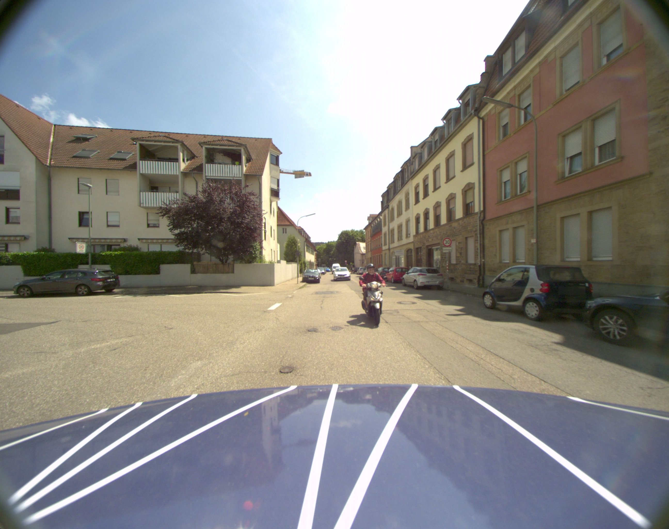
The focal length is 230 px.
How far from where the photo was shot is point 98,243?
1930cm

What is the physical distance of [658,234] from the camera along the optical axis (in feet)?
22.4

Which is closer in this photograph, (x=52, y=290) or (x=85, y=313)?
(x=85, y=313)

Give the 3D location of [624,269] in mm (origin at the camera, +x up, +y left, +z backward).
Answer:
(-88, -9383, -7624)

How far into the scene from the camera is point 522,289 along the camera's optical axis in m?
6.72

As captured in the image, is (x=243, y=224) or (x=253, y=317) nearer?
(x=253, y=317)

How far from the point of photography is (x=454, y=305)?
9.73 metres

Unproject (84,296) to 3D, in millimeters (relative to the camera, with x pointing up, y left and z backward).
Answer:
(-1572, 13515, -12631)

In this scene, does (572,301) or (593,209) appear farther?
(593,209)

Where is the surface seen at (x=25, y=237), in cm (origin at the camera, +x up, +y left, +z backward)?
(222, 2342, -1773)

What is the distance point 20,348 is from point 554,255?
16923 mm

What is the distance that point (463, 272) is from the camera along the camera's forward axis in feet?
55.1

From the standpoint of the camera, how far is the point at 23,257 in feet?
50.0

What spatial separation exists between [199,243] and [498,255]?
1791cm

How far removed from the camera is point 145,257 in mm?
16234

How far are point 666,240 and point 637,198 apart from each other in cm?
150

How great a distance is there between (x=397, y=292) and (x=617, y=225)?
9214mm

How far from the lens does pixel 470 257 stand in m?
16.2

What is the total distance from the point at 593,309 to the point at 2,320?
16250 millimetres

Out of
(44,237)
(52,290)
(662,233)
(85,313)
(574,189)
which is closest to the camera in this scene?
(662,233)

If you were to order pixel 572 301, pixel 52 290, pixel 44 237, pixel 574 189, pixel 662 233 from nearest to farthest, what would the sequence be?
pixel 572 301 → pixel 662 233 → pixel 574 189 → pixel 52 290 → pixel 44 237

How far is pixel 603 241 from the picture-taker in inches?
329

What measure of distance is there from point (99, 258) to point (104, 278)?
4205 millimetres
